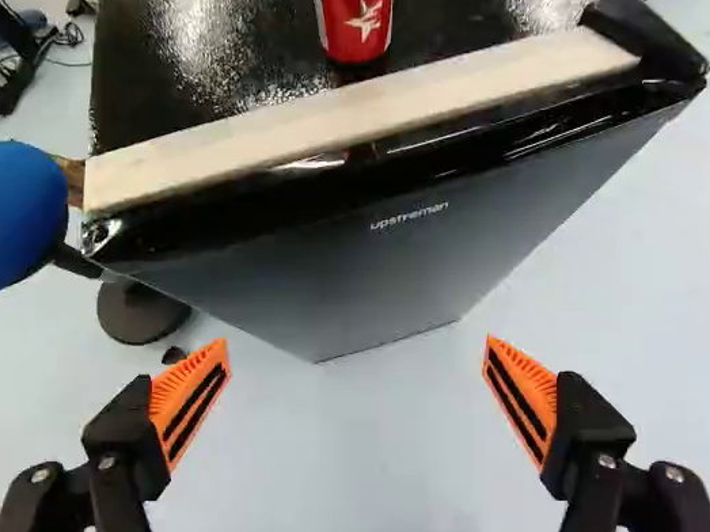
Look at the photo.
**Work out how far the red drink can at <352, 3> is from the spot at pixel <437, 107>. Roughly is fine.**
roughly 9 centimeters

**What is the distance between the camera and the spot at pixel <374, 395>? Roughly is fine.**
roughly 91 centimeters

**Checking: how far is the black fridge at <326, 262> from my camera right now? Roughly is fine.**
roughly 33 centimeters

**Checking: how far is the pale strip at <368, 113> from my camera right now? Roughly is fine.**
roughly 25 centimeters

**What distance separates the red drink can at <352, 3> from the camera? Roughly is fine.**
roughly 23 centimeters

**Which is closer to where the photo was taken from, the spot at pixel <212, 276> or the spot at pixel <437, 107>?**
the spot at pixel <437, 107>

